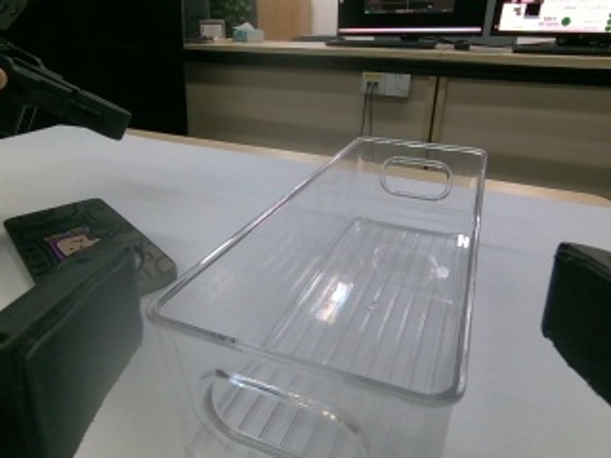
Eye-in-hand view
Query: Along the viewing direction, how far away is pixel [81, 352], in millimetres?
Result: 65 mm
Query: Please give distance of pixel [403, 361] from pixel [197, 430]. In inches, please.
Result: 4.3 in
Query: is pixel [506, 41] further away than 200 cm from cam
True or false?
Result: False
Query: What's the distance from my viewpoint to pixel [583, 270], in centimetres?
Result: 7.9 cm
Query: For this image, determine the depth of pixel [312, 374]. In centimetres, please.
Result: 11.4 cm
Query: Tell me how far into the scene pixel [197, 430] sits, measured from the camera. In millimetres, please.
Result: 158 mm
